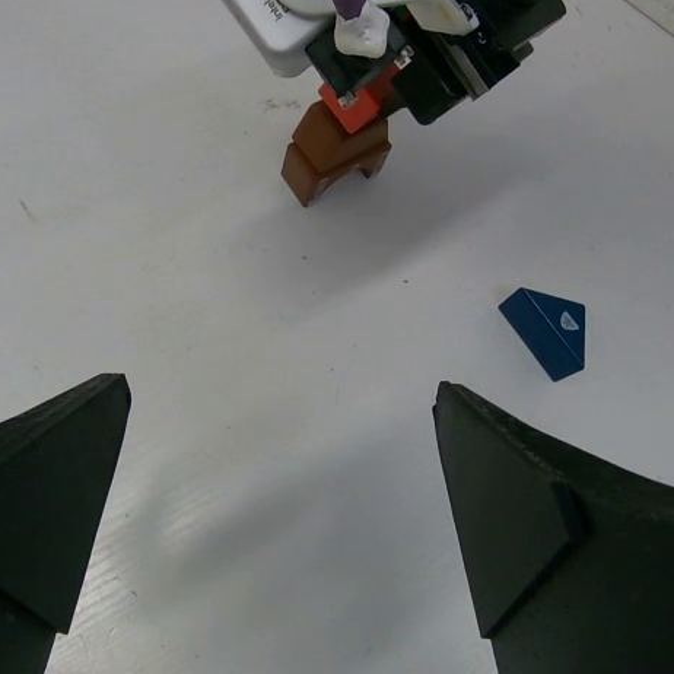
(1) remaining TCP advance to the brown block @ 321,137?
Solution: The forward offset of the brown block @ 321,137 from the gripper's fingertips along the approach axis is 20.3cm.
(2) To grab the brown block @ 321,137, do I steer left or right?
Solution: The side of the gripper that the brown block @ 321,137 is on is the right.
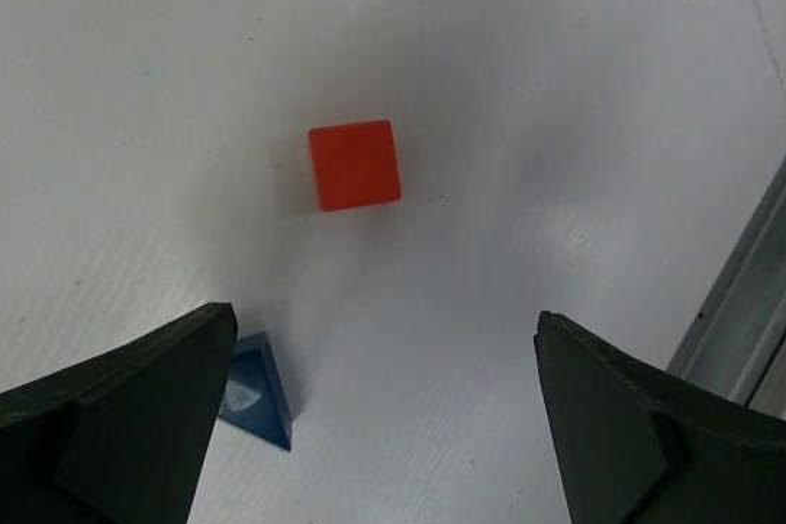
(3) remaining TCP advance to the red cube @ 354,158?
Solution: The forward offset of the red cube @ 354,158 from the gripper's fingertips along the approach axis is 7.3cm.
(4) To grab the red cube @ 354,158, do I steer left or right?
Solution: The side of the gripper that the red cube @ 354,158 is on is the left.
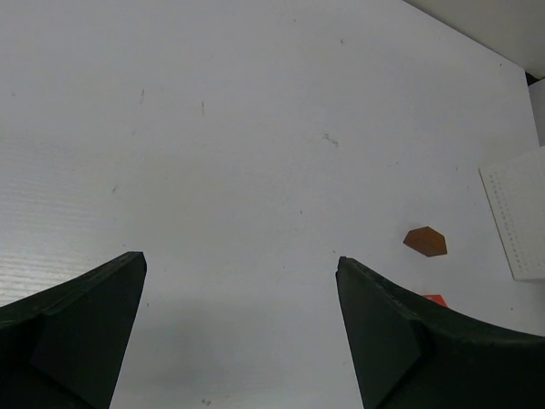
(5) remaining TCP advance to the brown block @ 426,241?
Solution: The forward offset of the brown block @ 426,241 from the gripper's fingertips along the approach axis is 19.8cm.
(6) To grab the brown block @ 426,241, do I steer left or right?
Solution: The side of the gripper that the brown block @ 426,241 is on is the right.
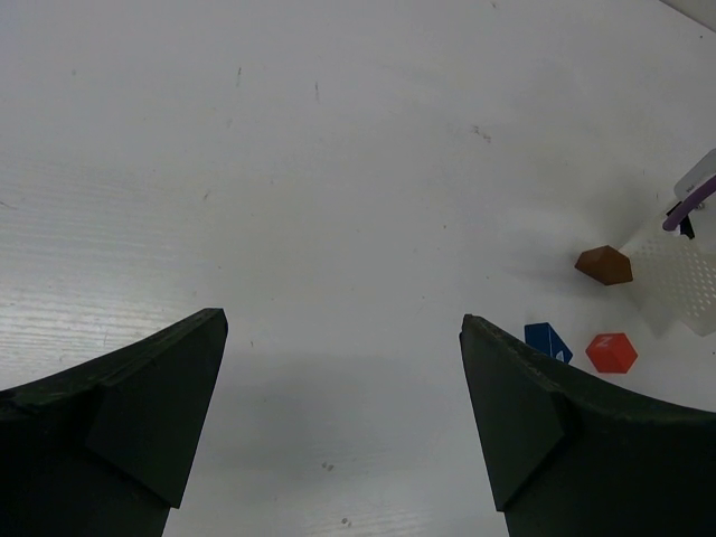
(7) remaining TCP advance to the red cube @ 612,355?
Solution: The forward offset of the red cube @ 612,355 from the gripper's fingertips along the approach axis is 12.8cm.
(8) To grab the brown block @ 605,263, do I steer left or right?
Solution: The side of the gripper that the brown block @ 605,263 is on is the right.
